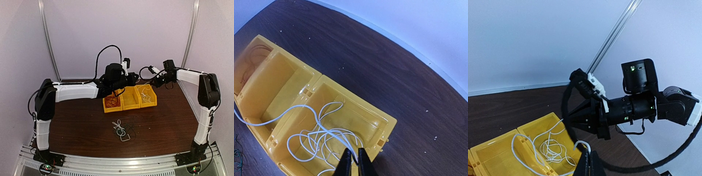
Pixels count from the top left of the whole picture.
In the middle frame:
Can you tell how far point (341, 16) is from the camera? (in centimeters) Around 34.5 cm.
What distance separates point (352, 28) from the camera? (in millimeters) It's roughly 316 mm from the lens.
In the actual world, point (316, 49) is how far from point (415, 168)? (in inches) Looks like 13.6 in.
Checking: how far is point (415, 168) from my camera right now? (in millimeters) Roughly 177 mm from the viewpoint.
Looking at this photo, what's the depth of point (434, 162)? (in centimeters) Depth: 17.6 cm.
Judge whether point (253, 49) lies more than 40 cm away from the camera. No
